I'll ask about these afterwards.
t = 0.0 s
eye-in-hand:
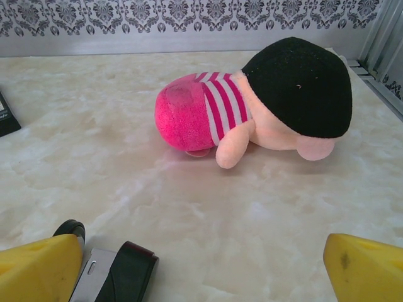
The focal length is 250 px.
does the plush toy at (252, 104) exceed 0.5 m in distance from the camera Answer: no
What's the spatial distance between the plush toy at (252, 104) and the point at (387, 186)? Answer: The straight-line distance between the plush toy at (252, 104) and the point at (387, 186) is 0.143 m.
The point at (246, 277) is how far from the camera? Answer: The point at (246, 277) lies at roughly 0.168 m from the camera.
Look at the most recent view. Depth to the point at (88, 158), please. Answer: From where the picture was taken, the point at (88, 158) is about 0.252 m away.
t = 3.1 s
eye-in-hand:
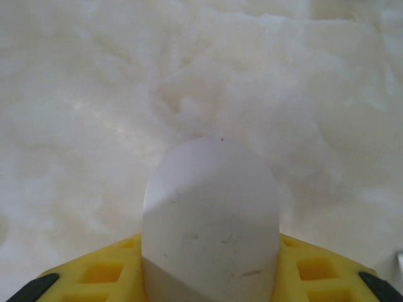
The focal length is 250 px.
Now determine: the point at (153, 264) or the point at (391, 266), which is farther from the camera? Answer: Seen from the camera, of the point at (153, 264) and the point at (391, 266) the further one is the point at (391, 266).
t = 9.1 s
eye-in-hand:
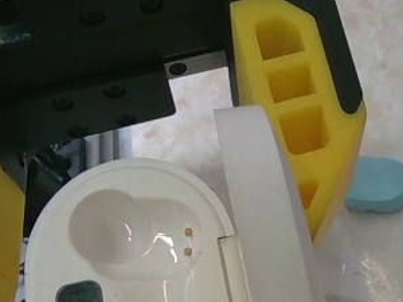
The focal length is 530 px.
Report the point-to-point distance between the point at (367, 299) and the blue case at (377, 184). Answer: The blue case at (377, 184) lies at a distance from the point at (367, 299) of about 0.087 m.
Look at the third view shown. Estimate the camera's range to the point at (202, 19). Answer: Along the camera's viewing axis, the point at (202, 19) is 0.156 m out.
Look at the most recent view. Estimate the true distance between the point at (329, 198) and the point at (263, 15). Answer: distance from the point at (329, 198) to the point at (263, 15) is roughly 0.046 m
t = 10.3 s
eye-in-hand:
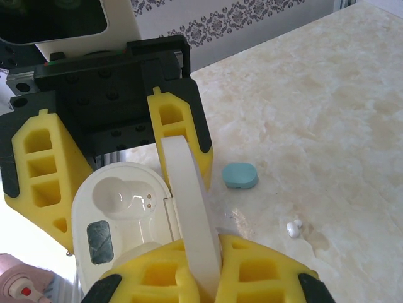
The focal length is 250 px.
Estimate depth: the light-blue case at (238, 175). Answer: From the look of it, the light-blue case at (238, 175) is 0.412 m from the camera.
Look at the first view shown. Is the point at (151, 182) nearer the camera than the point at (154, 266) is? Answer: no
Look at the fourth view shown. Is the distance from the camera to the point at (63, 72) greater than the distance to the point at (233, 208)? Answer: no
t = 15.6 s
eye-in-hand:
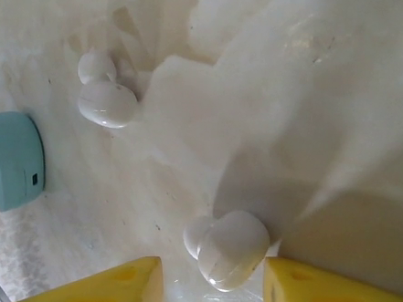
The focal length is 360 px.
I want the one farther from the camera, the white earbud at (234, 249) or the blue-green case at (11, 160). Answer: From the camera's viewpoint, the farther of the white earbud at (234, 249) and the blue-green case at (11, 160) is the blue-green case.
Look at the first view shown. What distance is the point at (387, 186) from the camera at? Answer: From where the picture was taken, the point at (387, 186) is about 0.219 m away.
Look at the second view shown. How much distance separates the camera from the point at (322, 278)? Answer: The camera sees the point at (322, 278) at a depth of 0.064 m.
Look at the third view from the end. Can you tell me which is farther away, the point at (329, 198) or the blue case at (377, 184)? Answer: Between the blue case at (377, 184) and the point at (329, 198), the one that lies farther from the camera is the blue case at (377, 184).
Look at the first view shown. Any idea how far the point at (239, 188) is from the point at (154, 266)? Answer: In the real scene, the point at (239, 188) and the point at (154, 266) are separated by 0.101 m, point to point.
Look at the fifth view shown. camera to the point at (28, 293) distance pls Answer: The z-distance from the camera to the point at (28, 293) is 0.340 m.
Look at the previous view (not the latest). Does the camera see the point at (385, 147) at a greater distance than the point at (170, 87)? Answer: yes
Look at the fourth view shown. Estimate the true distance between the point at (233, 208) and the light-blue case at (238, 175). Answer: The point at (233, 208) and the light-blue case at (238, 175) sit about 0.054 m from each other.
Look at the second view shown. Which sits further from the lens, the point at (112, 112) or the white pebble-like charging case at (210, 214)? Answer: Seen from the camera, of the white pebble-like charging case at (210, 214) and the point at (112, 112) the further one is the point at (112, 112).
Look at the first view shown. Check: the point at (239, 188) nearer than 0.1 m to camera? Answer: no
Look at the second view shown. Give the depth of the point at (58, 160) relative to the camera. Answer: The picture puts the point at (58, 160) at a depth of 0.110 m.
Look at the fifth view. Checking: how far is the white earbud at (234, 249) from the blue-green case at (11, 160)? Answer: The white earbud at (234, 249) and the blue-green case at (11, 160) sit about 0.145 m from each other.
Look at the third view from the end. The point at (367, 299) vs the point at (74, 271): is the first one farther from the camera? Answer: yes
